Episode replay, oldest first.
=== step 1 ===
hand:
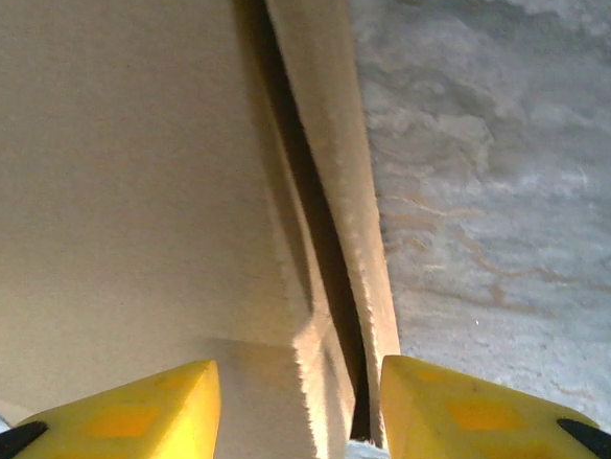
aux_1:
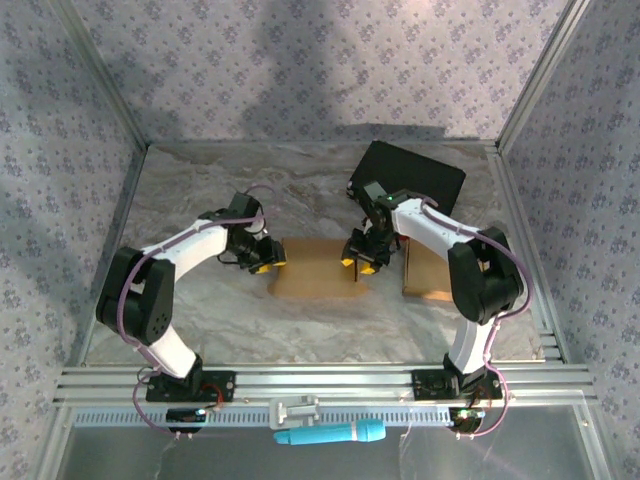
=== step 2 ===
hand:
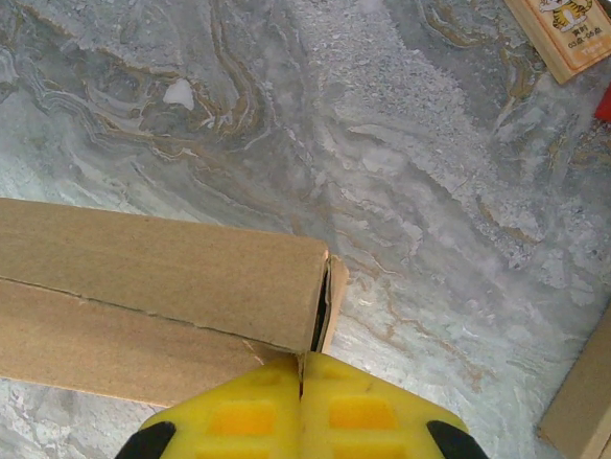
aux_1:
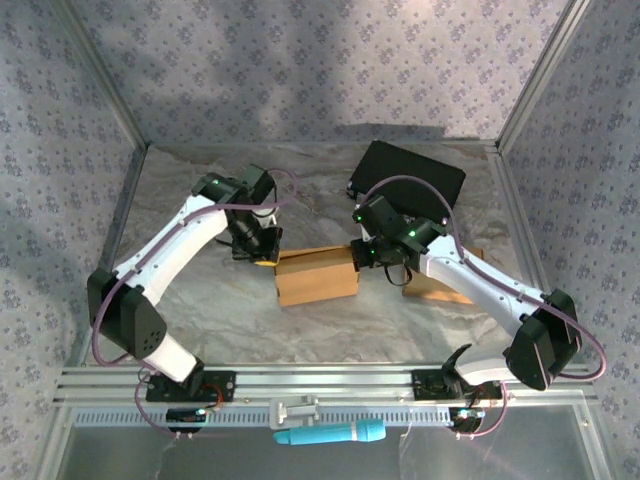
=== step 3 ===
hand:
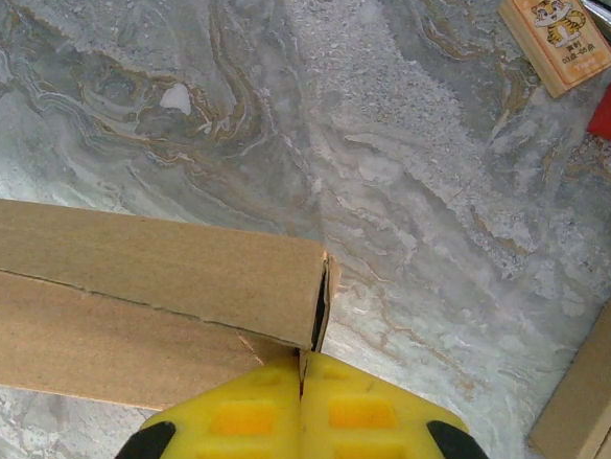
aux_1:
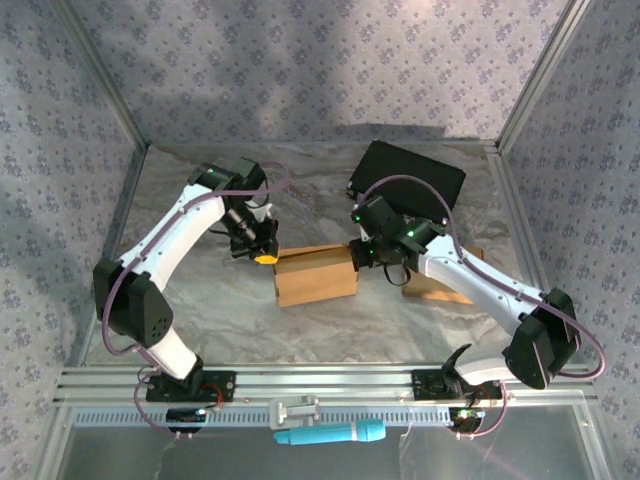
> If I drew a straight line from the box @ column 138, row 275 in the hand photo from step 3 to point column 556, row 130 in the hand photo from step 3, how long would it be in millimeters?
228
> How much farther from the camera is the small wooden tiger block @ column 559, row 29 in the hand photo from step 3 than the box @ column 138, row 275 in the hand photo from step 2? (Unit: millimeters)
111
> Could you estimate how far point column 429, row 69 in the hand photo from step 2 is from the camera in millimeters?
230
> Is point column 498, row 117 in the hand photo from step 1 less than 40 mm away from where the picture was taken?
no
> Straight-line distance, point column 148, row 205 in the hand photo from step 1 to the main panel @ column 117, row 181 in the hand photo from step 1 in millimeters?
12
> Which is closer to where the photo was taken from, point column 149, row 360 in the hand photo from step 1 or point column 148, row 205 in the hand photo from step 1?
point column 148, row 205 in the hand photo from step 1
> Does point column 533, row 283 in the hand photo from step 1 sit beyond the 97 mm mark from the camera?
yes
